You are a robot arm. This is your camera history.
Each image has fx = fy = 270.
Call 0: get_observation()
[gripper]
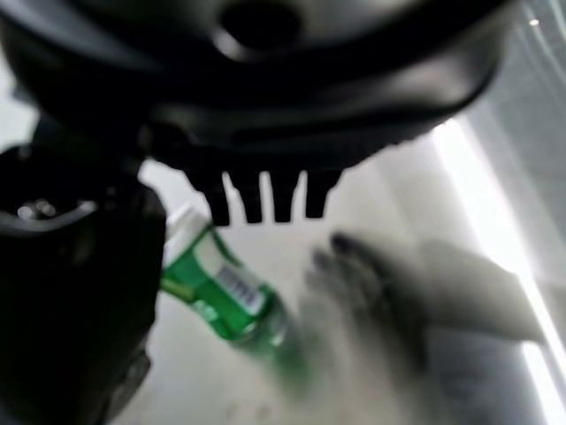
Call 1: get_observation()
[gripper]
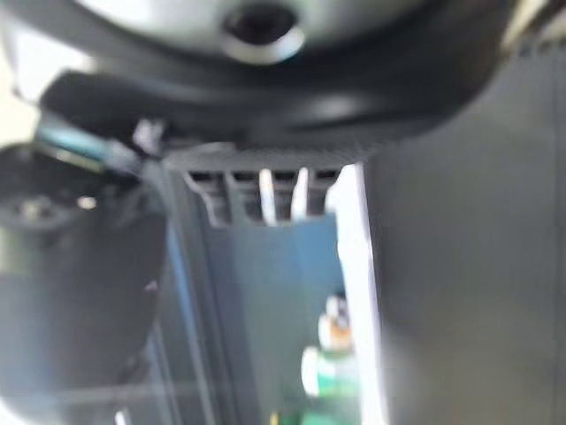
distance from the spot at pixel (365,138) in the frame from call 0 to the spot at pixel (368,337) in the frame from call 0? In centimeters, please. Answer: 11.4
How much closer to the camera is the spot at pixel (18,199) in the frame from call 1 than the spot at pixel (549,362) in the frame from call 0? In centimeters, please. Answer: 5.2
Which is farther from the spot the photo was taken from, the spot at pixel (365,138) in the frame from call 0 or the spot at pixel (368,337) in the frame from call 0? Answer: spot at pixel (368,337) in the frame from call 0
